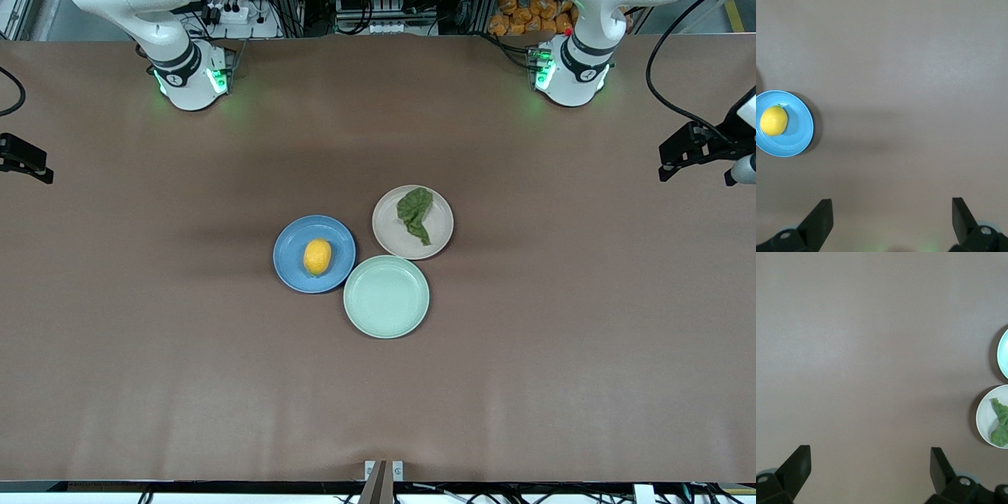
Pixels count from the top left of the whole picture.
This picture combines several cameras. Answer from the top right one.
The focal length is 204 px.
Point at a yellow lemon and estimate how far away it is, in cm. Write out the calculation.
Position in the image: (773, 120)
Edge pixels: (769, 107), (778, 135)
Apparent size = √((778 − 769)² + (135 − 107)²) = 29 px
True size ≈ 7.9 cm
Distance = focal length × true size ÷ apparent size = 204 × 7.9 ÷ 29 = 55.6 cm
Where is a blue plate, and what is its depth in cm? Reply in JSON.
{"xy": [799, 131], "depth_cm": 60.6}
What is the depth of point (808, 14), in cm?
55.0
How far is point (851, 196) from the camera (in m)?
0.659
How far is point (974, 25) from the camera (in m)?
0.543
